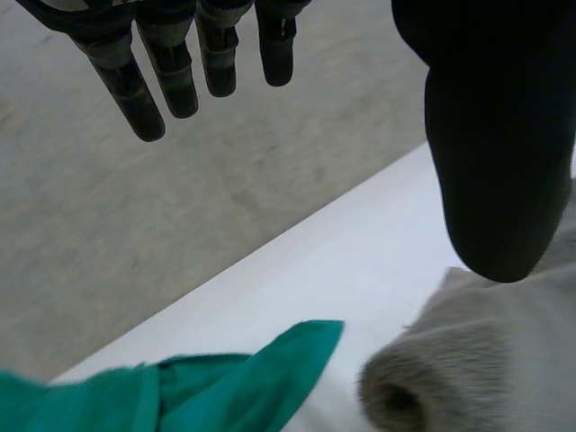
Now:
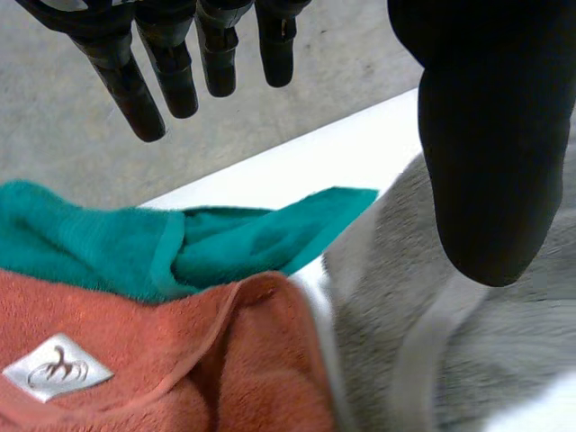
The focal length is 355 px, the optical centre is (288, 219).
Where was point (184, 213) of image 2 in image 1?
[158, 367]
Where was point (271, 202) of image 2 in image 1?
[244, 338]
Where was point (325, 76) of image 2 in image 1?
[280, 185]
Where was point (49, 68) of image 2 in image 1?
[14, 226]
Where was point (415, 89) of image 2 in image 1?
[365, 182]
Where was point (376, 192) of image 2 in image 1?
[341, 322]
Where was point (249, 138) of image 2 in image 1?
[217, 253]
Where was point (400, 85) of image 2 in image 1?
[350, 180]
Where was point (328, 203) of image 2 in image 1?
[297, 344]
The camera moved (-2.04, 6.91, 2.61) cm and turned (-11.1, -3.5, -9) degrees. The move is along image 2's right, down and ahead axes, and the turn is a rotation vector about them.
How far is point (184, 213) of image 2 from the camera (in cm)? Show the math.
Same point in image 1: (158, 367)
Lens distortion: small
With the camera's turn undone = (158, 367) rotated by (11.1, 3.5, 9) degrees = (173, 271)
Parallax in y = 271 − 213 = 58 px
Pixels from centre = 271 − 219 = 52 px
Depth = (focal length × move down − pixels from centre × move ahead) / parallax = (355 × 6.91 − 52 × 2.61) / 58 = (2453.05 − 135.72) / 58 = 2317.33 / 58 = 40.0 cm
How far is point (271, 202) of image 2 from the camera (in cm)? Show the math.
Same point in image 1: (244, 338)
Lens distortion: small
With the camera's turn undone = (244, 338) rotated by (11.1, 3.5, 9) degrees = (255, 259)
Parallax in y = 259 − 202 = 57 px
Pixels from centre = 259 − 219 = 40 px
Depth = (focal length × move down − pixels from centre × move ahead) / parallax = (355 × 6.91 − 40 × 2.61) / 57 = (2453.05 − 104.4) / 57 = 2348.65 / 57 = 41.2 cm
